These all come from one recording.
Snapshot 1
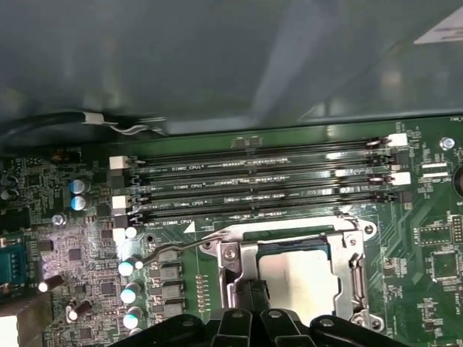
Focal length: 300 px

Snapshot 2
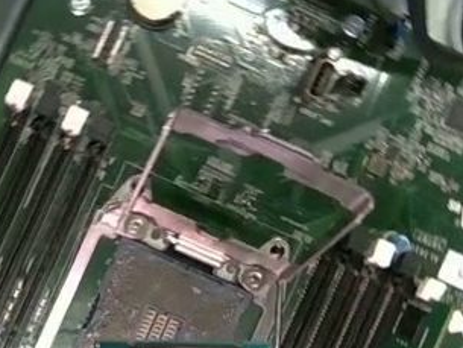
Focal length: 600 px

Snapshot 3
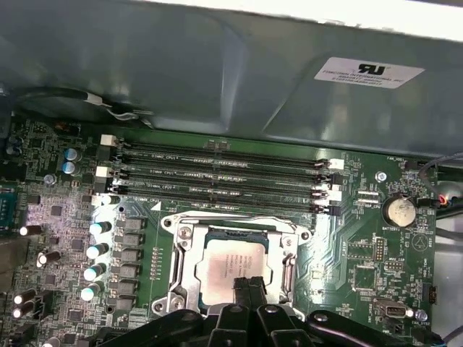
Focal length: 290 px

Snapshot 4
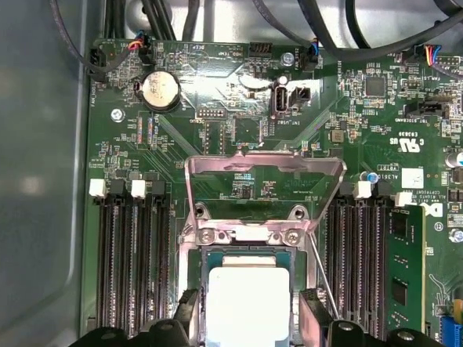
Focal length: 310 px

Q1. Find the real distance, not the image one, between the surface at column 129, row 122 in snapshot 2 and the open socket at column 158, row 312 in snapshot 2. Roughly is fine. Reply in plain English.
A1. approx 7 cm

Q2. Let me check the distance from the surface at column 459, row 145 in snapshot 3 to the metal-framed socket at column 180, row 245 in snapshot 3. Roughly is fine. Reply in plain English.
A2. ~18 cm

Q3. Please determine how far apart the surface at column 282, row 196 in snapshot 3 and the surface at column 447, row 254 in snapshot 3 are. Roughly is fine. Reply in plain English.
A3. About 14 cm, straight-line.

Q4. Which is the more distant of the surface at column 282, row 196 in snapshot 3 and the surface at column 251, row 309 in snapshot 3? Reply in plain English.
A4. The surface at column 282, row 196 in snapshot 3 sits farther back.

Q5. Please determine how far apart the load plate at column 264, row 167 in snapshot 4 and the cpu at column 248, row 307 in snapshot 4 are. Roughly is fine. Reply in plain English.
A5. Close to 8 cm.

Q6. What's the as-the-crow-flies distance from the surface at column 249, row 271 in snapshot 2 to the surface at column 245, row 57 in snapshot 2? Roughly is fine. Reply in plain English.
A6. Around 8 cm.

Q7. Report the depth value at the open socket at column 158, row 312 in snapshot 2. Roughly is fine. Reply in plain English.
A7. That's 22 cm.

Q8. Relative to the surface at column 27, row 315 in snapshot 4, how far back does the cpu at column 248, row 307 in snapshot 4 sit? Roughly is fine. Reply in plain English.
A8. Just about 4 cm.

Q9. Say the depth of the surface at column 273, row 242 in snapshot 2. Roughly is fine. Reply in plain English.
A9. Around 23 cm.

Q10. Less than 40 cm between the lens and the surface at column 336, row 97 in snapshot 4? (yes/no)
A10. yes

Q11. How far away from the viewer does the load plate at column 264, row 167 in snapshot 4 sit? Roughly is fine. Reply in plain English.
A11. Around 18 cm.

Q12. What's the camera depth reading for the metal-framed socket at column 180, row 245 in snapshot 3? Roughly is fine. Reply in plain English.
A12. Approximately 19 cm.

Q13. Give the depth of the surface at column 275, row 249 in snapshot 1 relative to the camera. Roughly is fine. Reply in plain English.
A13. The camera is 17 cm from the surface at column 275, row 249 in snapshot 1.

